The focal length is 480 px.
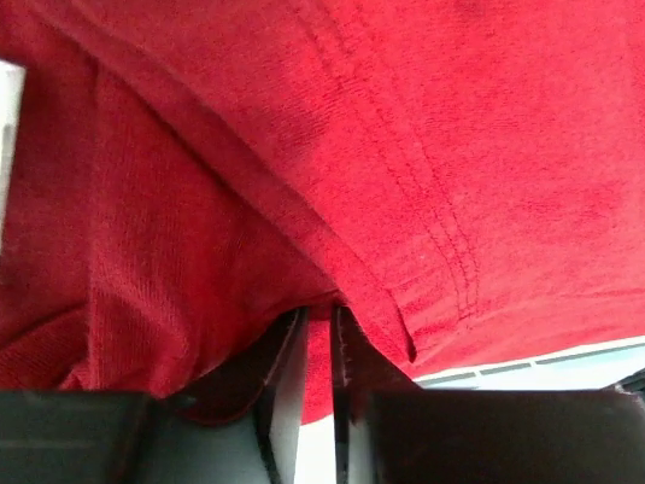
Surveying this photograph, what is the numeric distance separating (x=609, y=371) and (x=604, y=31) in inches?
16.34

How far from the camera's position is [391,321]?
6.24 inches

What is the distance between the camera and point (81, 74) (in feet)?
0.25

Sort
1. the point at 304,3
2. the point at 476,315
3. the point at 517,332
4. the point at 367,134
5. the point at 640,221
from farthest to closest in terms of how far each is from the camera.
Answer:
the point at 517,332
the point at 476,315
the point at 640,221
the point at 367,134
the point at 304,3

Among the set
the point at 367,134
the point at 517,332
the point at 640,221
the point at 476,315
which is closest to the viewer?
the point at 367,134

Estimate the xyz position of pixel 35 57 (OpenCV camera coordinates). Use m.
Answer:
(-0.043, -0.028, 0.073)

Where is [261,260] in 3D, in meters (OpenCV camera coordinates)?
(-0.015, 0.005, 0.119)

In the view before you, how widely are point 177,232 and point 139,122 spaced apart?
24mm

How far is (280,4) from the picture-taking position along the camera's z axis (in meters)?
0.07

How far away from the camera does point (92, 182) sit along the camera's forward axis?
89 mm

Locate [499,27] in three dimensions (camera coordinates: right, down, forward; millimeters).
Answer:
(32, -38, 85)

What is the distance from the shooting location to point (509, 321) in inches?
7.87

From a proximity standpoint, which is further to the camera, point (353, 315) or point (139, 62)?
point (353, 315)

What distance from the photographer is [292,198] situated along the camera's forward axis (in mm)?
107

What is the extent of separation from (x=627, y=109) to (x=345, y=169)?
67 millimetres

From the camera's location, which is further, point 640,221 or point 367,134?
point 640,221

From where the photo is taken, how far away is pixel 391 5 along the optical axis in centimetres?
7.7

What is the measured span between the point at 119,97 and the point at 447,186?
73 mm

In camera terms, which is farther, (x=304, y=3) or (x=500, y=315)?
(x=500, y=315)

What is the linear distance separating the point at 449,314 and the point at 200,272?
3.68 inches

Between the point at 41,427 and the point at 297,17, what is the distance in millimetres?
65

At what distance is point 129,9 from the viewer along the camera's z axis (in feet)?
0.22

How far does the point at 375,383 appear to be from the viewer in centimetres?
8.4
